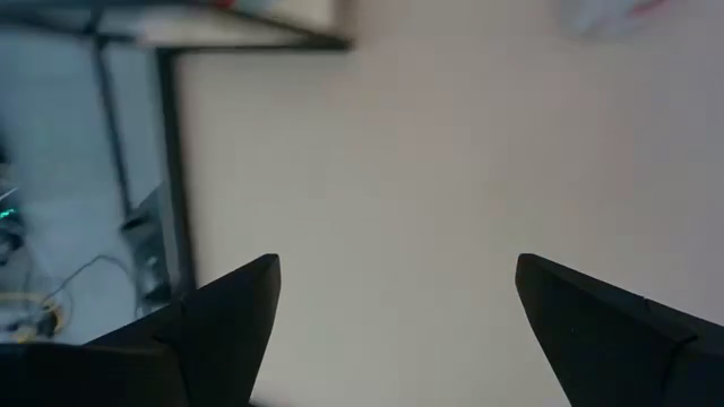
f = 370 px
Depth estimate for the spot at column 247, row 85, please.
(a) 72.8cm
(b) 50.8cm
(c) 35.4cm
(c) 35.4cm

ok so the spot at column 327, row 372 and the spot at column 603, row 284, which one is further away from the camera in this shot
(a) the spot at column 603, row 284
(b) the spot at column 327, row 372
(b) the spot at column 327, row 372

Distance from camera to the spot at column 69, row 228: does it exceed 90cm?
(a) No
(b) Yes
(a) No

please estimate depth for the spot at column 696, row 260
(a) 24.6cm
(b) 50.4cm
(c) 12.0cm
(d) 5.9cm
(a) 24.6cm

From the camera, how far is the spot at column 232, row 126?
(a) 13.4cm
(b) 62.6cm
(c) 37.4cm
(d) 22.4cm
(c) 37.4cm

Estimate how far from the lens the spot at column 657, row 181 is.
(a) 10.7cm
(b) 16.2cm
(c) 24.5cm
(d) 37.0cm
(c) 24.5cm

